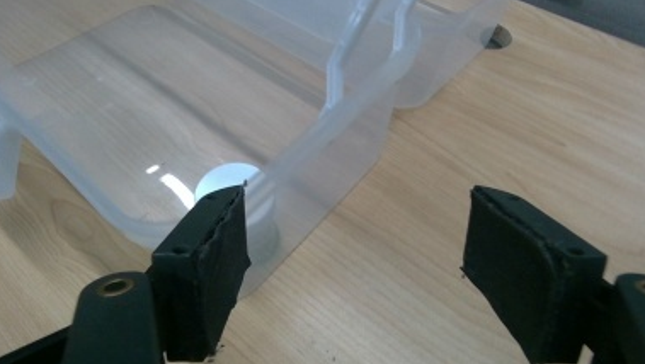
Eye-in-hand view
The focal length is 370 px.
distance from camera to pixel (0, 347):
19.8 centimetres.
sensor-to-pixel (540, 266) distance:
7.2 centimetres.
distance from pixel (284, 335) to pixel (554, 65):
34.1 centimetres.
farther item, pixel (307, 81) vs pixel (284, 335):
Pixel (307, 81).
pixel (554, 65) observed depth:
34.7 centimetres.
pixel (116, 255) depth estimate:
22.9 centimetres.
